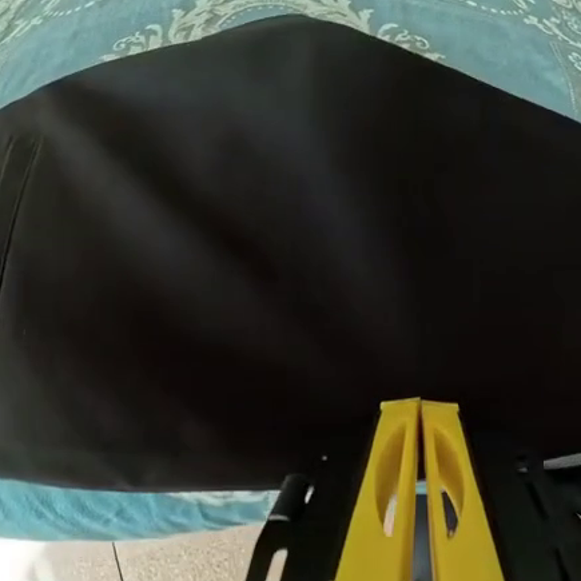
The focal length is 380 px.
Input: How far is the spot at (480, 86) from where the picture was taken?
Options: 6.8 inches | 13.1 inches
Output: 13.1 inches
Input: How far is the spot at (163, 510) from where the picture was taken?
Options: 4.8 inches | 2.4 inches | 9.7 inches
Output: 9.7 inches
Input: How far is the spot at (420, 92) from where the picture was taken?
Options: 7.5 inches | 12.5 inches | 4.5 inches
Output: 12.5 inches
